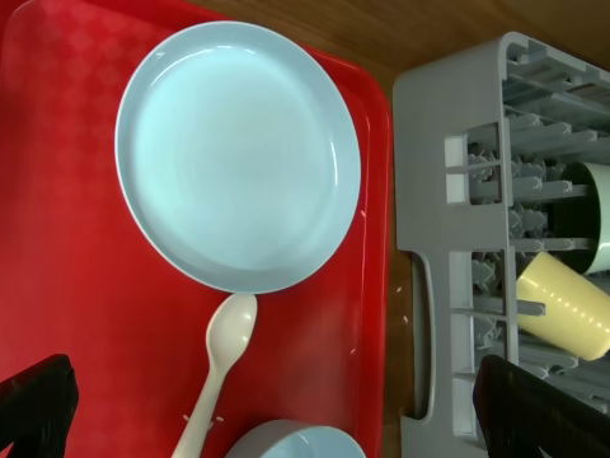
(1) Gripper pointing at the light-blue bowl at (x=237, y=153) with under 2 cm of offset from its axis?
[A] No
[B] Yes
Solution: A
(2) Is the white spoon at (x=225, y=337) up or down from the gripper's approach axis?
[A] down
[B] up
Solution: A
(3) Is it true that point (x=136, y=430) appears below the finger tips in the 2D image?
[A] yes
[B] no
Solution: A
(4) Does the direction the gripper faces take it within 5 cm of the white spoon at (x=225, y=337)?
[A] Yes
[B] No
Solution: B
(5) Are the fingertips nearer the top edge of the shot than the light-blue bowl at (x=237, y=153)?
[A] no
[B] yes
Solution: A
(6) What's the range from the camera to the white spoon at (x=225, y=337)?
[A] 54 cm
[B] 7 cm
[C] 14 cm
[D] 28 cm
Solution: D
